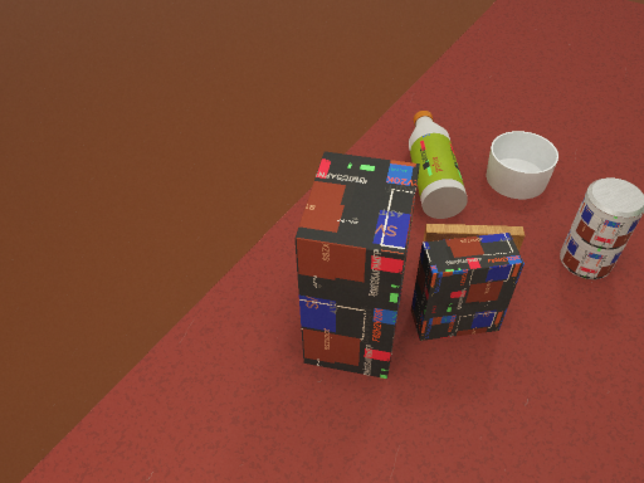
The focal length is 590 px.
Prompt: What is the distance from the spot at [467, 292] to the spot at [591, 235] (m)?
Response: ~0.189 m

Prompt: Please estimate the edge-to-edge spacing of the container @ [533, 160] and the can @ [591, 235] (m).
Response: ~0.092 m

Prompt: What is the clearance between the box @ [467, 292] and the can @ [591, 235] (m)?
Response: ~0.121 m

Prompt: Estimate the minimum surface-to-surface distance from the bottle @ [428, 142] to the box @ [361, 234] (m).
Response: ~0.136 m

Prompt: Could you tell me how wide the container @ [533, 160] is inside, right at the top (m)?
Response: ~0.090 m

